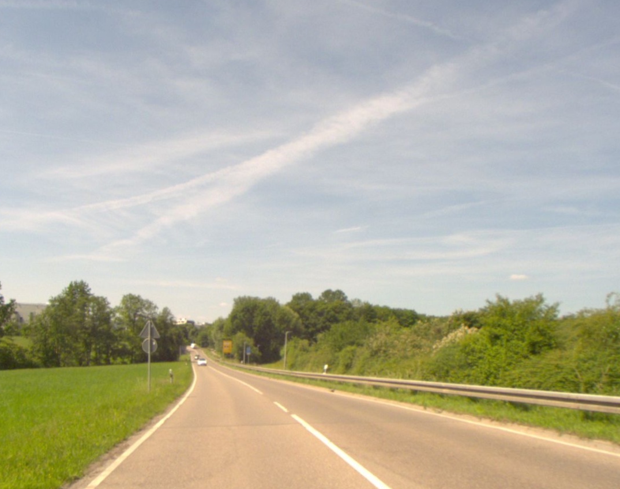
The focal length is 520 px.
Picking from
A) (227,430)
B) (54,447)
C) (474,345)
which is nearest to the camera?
(54,447)

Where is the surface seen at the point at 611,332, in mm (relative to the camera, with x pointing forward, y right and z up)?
(16850, 8751, -2740)

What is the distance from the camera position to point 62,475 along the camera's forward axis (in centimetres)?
632

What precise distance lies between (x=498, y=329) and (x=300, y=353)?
127 ft

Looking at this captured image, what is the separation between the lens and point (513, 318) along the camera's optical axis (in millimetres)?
21459

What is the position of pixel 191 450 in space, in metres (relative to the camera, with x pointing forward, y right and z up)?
(8.83, -2.18, -3.69)

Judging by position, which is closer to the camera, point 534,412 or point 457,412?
point 534,412

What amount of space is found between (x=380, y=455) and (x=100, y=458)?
4595mm

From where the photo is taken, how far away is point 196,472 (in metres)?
7.05

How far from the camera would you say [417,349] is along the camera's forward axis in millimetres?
33814

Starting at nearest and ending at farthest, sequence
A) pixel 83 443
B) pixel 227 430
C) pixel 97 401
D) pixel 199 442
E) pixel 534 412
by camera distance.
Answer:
pixel 83 443
pixel 199 442
pixel 227 430
pixel 534 412
pixel 97 401

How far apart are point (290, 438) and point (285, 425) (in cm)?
181

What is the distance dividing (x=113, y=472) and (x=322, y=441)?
4.04 m

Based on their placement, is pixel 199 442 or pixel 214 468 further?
pixel 199 442

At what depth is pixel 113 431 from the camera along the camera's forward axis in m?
10.2

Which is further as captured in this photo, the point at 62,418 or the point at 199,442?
the point at 62,418

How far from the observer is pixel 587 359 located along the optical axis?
57.5 feet

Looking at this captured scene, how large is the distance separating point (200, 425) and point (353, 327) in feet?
126

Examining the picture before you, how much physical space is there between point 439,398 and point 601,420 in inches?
237

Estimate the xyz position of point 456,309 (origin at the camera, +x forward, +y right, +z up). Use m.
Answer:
(40.21, 10.32, -4.98)

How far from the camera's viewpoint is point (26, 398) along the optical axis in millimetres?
17991

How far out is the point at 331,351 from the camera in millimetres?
47911

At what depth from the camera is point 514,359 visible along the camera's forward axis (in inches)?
811
